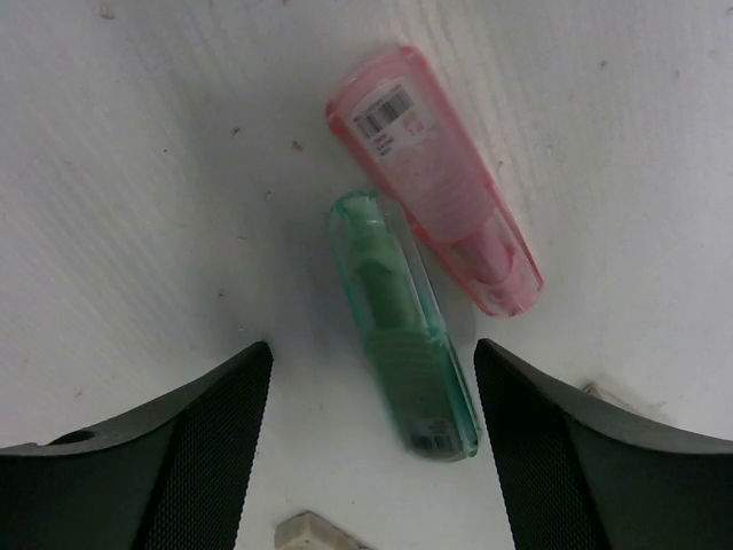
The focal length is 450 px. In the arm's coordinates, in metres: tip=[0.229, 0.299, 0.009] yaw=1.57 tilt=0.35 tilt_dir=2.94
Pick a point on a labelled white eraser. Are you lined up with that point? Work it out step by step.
Labelled white eraser: at (306, 532)
Going straight down, the gripper lands at: (371, 336)
Gap right in the picture ≈ -0.030 m
Gap up in the picture ≈ -0.101 m
Picture right, in the arm's axes = (cos(yaw), sin(yaw)) = (cos(1.57), sin(1.57)) = (0.001, 1.000)
Picture up, in the arm's axes = (-sin(yaw), cos(yaw)) = (-1.000, 0.001)
Move = gap right × picture right + gap up × picture up = -0.030 × (0.001, 1.000) + (-0.101) × (-1.000, 0.001) = (0.101, -0.030) m
Goal = tip + move = (0.229, 0.299) + (0.101, -0.030) = (0.330, 0.269) m
Distance to move = √(0.101² + (-0.030)²) = 0.105 m
Lined up (within 0.02 m)? 0.105 ≥ 0.02, so no
